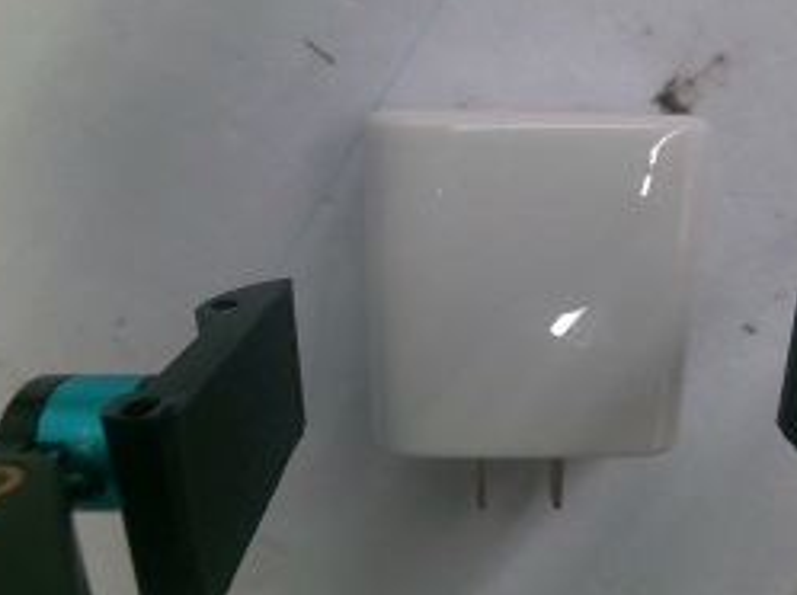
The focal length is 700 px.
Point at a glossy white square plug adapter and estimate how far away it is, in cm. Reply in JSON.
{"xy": [532, 206], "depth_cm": 8.7}
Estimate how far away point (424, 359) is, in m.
0.092
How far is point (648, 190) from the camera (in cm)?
8.7
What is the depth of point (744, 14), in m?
0.109
